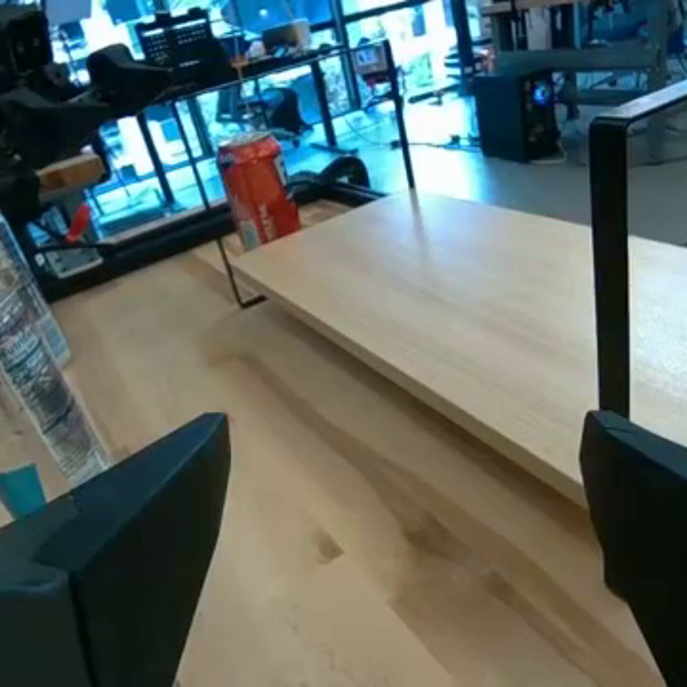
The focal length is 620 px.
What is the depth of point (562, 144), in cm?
320.8
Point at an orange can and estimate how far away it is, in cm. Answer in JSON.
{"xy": [249, 155], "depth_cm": 57.6}
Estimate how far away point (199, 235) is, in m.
0.692
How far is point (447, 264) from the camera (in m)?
0.417
